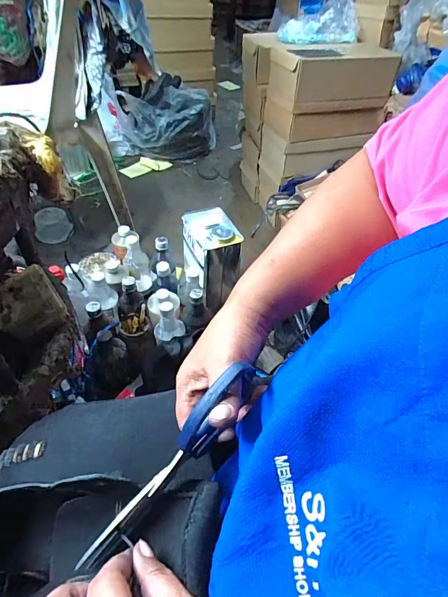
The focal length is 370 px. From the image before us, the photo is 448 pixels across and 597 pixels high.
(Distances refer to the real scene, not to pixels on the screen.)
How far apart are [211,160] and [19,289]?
1.224m

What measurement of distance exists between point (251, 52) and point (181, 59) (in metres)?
0.733

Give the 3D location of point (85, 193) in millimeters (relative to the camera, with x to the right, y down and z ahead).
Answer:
(-517, -394, 1382)

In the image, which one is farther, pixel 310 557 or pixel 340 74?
pixel 340 74

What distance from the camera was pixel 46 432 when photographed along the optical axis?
337mm

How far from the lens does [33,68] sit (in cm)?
148.1

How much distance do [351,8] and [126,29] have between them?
807 millimetres

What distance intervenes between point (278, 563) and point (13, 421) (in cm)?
45.3

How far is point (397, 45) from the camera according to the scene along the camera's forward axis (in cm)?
106.2

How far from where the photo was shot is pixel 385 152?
0.299 m

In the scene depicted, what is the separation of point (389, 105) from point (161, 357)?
0.922m

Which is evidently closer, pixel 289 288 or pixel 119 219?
pixel 289 288

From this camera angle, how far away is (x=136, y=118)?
1.462 meters

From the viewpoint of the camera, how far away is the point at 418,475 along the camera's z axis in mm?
150

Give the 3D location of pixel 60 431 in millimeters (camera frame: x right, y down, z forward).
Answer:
(-148, 121, 335)

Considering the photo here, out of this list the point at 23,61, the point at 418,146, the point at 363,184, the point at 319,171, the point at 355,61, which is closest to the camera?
the point at 418,146

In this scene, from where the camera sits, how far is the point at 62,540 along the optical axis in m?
0.276

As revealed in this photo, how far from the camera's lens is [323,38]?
3.752 ft

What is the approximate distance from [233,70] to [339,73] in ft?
5.817

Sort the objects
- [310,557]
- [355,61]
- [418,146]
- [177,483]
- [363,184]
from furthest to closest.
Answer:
[355,61] → [363,184] → [177,483] → [418,146] → [310,557]

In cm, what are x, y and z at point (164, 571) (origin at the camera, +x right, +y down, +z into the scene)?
(-3.7, 17.1, 23.2)

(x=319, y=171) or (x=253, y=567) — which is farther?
(x=319, y=171)

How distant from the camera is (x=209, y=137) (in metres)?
1.617
